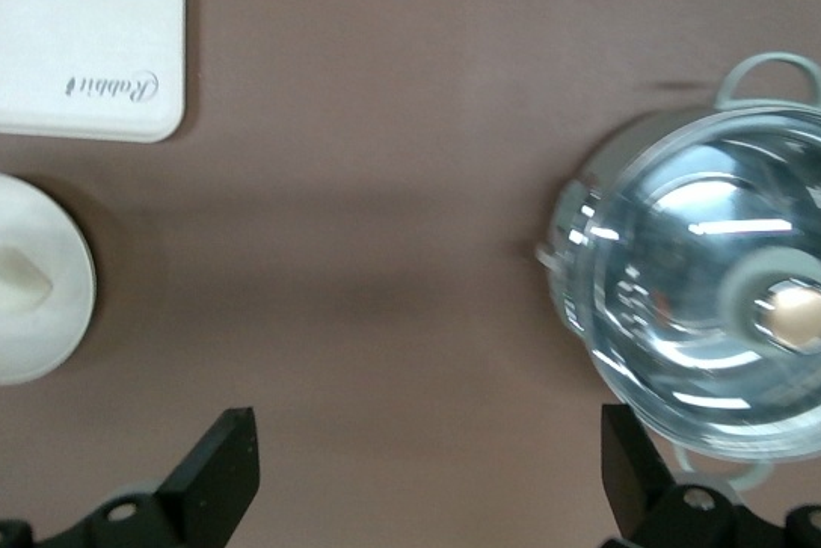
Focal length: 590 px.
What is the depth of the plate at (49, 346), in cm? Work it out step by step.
Physical size ~ 17.9 cm
Edge pixels: (39, 190), (39, 378)
Apparent size = 378 - 190 = 188 px
Distance = focal length * physical size / apparent size = 590 * 17.9 / 188 = 56.2 cm
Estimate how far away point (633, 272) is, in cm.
47.8
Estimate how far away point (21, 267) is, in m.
0.545
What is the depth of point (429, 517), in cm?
56.5
